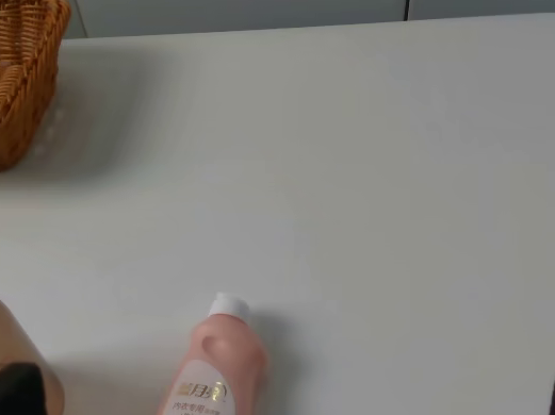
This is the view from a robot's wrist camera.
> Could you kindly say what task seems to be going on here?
The gripper may be about to pick up the bottle, perhaps to put it in the basket, but the photo alone doesn't make this certain.
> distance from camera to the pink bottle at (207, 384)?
13.6 inches
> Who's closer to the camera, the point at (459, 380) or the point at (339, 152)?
the point at (459, 380)
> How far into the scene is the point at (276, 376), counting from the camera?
15.5 inches
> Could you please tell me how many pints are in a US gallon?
Eight pints.
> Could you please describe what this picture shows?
A pale tabletop is seen from above, with a pink, white-capped bottle near the bottom, part of a brown wicker basket at the top left, and a partly visible tan and black object at the lower left edge.
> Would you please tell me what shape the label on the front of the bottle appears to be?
The label has a rounded, curved top, though its lower part is out of view.
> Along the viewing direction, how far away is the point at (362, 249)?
18.1 inches
